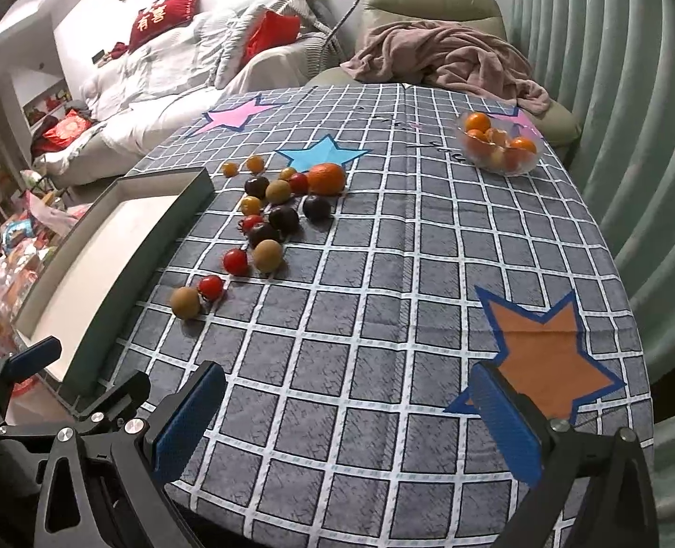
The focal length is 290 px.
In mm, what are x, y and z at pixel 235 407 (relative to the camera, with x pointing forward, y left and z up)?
(179, 72, -93)

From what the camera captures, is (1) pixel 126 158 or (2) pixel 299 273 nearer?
(2) pixel 299 273

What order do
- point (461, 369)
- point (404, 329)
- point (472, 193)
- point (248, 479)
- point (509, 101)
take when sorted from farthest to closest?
point (509, 101), point (472, 193), point (404, 329), point (461, 369), point (248, 479)

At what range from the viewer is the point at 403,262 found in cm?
24.7

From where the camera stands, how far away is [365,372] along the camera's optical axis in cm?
18.9

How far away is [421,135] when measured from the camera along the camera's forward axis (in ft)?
1.349

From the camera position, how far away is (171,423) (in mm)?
67

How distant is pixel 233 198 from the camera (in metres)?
0.344

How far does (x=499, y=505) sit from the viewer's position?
0.377 feet

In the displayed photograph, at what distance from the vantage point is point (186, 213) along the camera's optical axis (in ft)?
1.012

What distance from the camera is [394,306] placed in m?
0.220

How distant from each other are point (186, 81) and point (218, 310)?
6.482 ft

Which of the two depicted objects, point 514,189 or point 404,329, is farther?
point 514,189

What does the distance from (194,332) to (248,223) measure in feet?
0.383

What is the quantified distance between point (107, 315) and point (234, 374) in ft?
0.493

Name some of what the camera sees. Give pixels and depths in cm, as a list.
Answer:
- orange star [548, 359]: 17.2 cm

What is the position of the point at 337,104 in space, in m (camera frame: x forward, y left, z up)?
(0.546, 0.001, 0.363)

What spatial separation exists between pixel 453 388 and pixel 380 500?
0.088 m
